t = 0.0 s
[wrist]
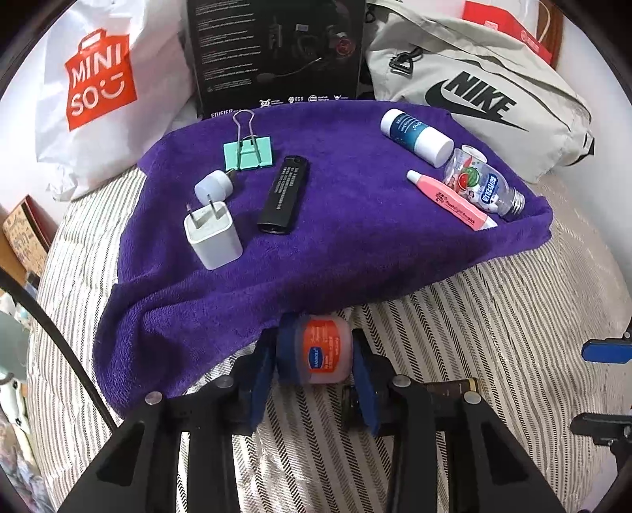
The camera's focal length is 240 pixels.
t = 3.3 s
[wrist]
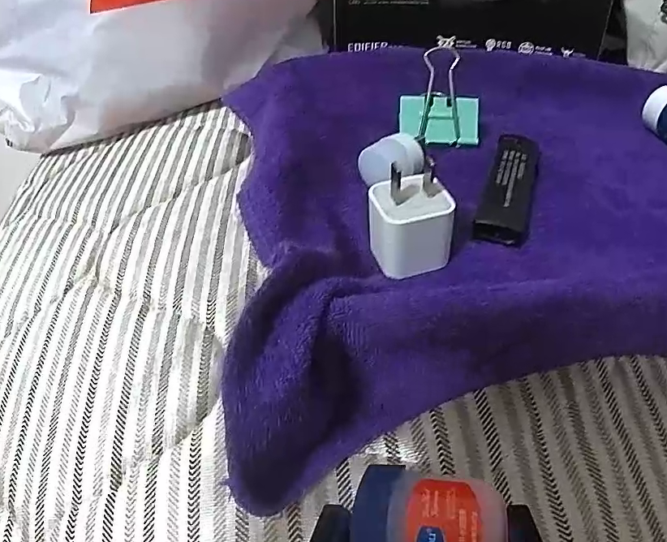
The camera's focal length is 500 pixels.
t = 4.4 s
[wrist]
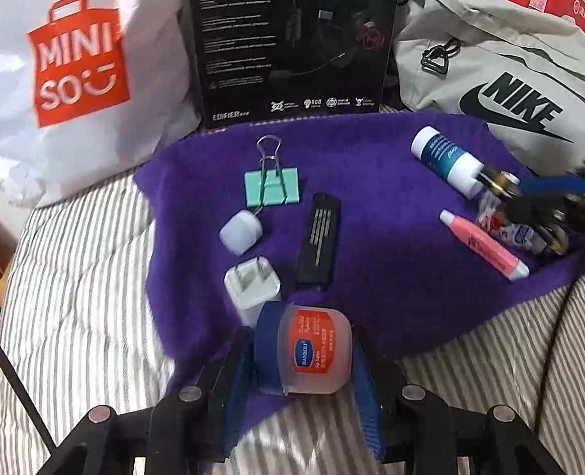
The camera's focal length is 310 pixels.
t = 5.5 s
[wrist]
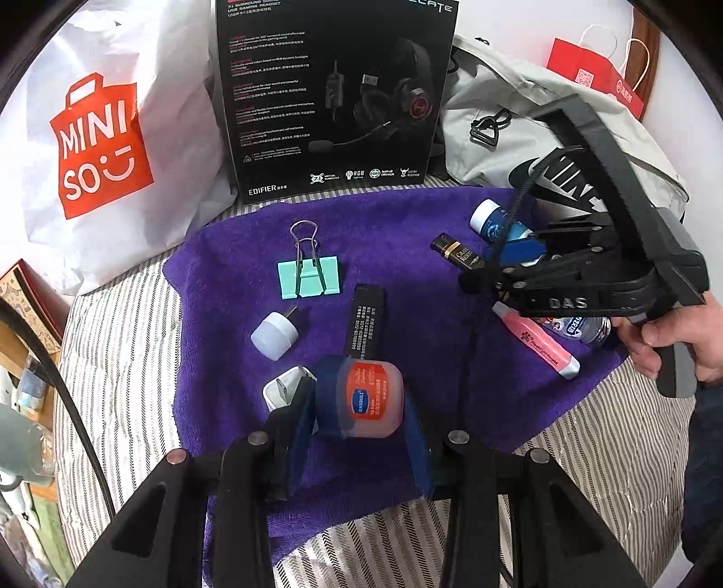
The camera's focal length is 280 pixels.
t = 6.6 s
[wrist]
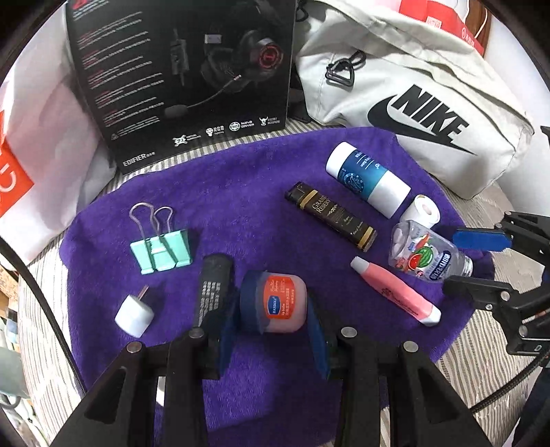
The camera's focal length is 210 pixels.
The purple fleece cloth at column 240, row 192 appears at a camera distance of 6.9 inches.
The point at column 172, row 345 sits 2.7 inches from the camera.
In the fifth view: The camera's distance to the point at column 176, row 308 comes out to 5.1 inches.
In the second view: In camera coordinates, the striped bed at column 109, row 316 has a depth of 7.8 inches.
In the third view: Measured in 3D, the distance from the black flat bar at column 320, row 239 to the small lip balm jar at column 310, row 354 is 4.6 inches.
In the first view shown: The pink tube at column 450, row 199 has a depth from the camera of 6.4 inches.
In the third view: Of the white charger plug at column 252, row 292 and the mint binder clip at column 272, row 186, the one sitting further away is the mint binder clip.
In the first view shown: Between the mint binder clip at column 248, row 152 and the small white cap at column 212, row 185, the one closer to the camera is the small white cap.
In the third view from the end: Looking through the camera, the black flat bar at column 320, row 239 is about 8.3 inches away.
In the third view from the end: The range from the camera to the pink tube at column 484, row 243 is 8.1 inches.
